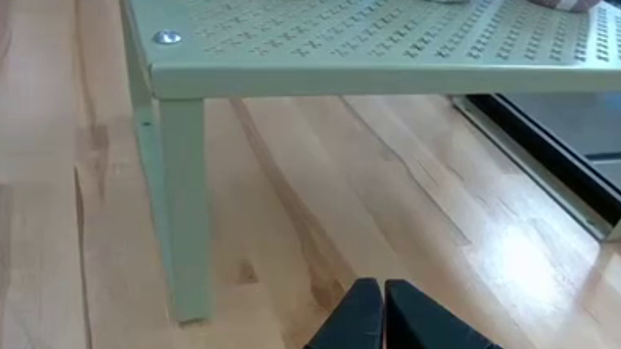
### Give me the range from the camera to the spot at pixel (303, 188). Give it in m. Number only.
0.37

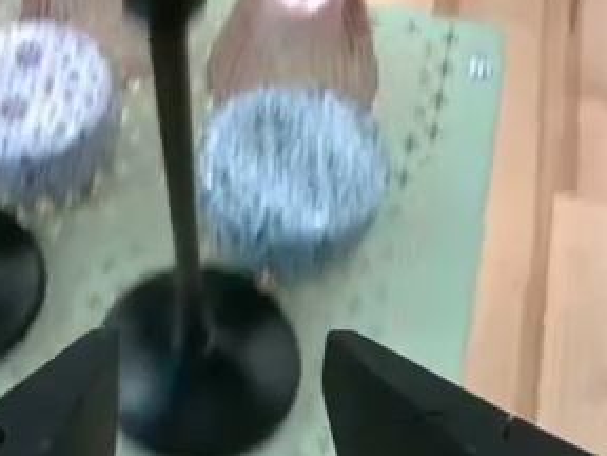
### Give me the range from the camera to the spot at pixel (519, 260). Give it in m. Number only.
0.41

